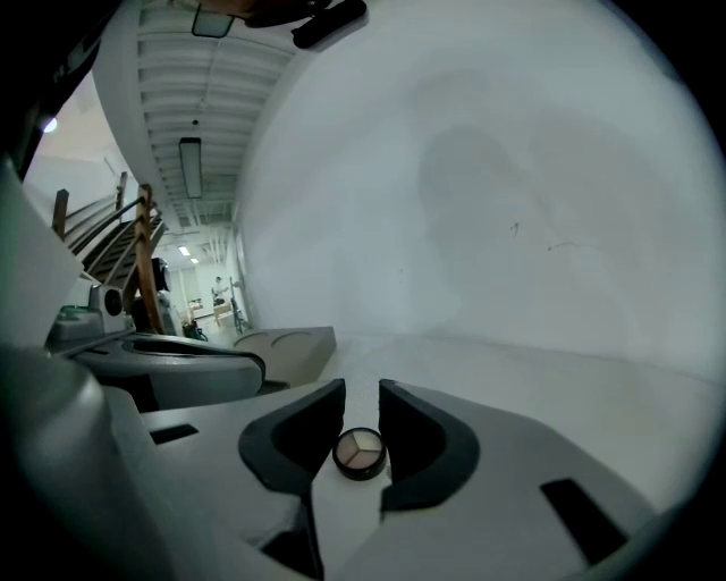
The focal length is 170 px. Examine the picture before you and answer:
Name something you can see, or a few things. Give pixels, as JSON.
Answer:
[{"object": "compact", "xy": [360, 453]}]

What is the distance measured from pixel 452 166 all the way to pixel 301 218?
0.663 metres

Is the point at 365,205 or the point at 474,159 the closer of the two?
the point at 474,159

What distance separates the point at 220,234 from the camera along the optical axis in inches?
121.93

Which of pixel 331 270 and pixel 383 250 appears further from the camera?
pixel 331 270

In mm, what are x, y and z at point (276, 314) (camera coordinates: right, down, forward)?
(-745, 192, 1356)

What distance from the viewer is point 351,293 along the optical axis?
57.9 centimetres

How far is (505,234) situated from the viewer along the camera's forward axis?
24.3 cm

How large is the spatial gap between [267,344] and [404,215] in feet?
1.387

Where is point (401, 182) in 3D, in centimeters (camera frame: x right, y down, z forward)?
(9.1, -26.6, 36.3)

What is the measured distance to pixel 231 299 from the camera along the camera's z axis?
301.0cm

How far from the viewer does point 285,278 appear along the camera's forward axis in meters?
1.007

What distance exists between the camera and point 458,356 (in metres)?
0.290

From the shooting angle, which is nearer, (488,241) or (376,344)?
(488,241)

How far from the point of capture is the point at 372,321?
0.530 m

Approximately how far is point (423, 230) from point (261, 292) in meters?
1.725

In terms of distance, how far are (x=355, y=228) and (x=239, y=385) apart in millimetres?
489

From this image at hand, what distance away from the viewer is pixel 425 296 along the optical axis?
0.384 meters
